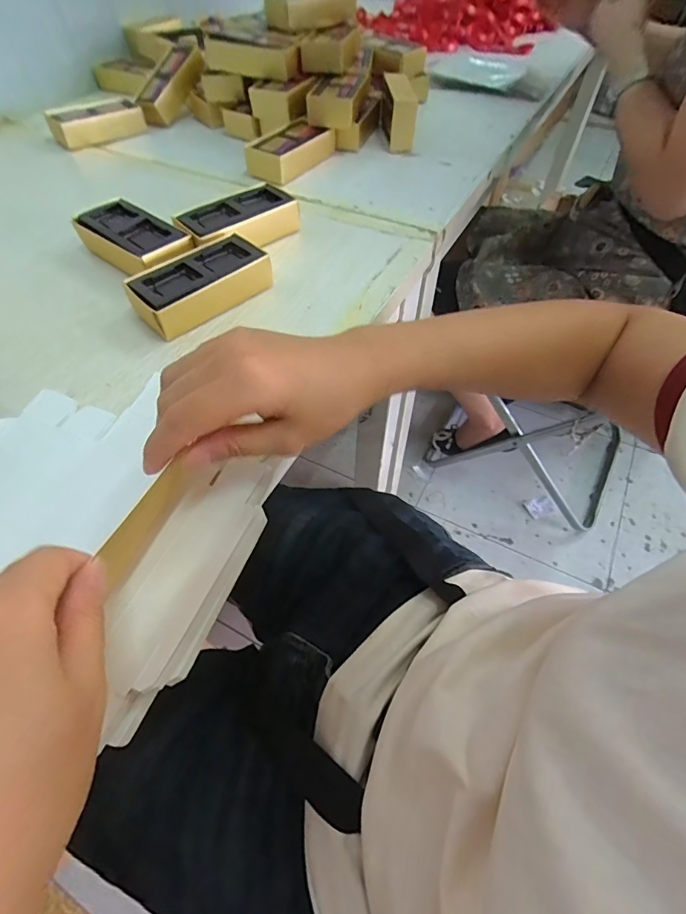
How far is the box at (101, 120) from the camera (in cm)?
62.1
